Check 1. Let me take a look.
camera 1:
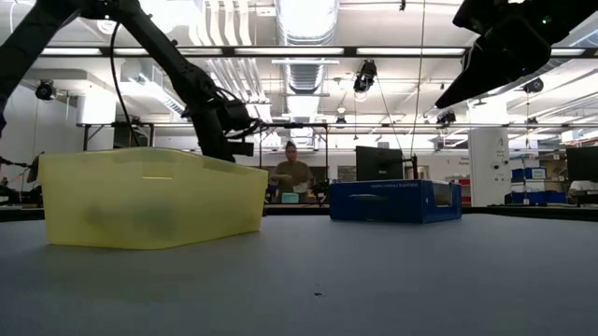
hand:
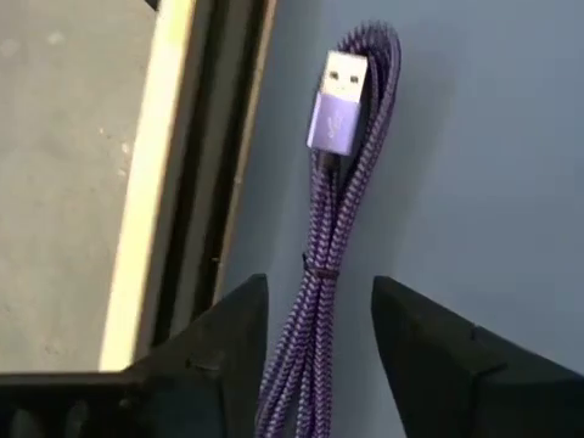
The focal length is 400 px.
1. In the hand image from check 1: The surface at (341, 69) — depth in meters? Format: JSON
{"estimate_m": 0.135}
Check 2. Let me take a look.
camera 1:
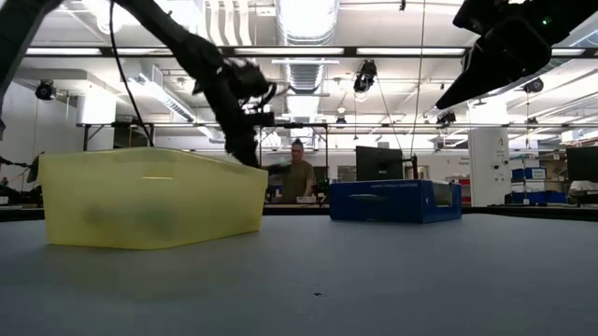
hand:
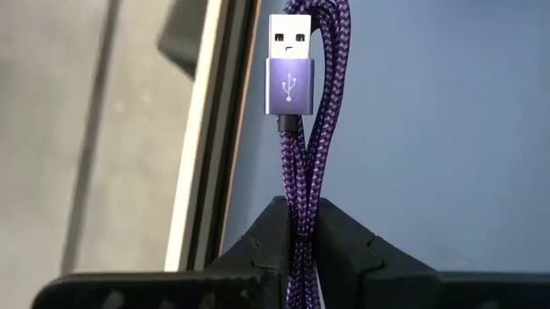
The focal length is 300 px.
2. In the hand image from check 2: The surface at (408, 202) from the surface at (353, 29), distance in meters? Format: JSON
{"estimate_m": 0.115}
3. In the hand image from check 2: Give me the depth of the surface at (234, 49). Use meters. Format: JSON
{"estimate_m": 0.218}
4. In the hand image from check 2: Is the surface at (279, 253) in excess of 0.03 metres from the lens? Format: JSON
{"estimate": true}
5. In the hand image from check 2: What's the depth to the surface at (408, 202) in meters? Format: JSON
{"estimate_m": 0.172}
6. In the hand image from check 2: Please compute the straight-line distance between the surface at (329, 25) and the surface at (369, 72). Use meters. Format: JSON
{"estimate_m": 0.099}
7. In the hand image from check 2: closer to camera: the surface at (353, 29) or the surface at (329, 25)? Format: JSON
{"estimate": "surface at (329, 25)"}
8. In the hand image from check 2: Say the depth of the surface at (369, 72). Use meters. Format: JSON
{"estimate_m": 0.190}
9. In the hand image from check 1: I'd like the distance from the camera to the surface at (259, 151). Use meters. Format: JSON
{"estimate_m": 0.153}
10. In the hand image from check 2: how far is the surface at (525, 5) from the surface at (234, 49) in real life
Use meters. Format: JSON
{"estimate_m": 0.178}
